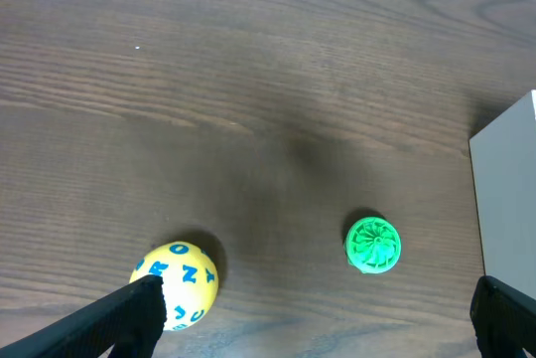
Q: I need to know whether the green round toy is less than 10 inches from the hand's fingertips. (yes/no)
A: Yes
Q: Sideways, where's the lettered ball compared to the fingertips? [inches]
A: 4.0 inches to the left or so.
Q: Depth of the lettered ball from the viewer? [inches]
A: About 9.5 inches.
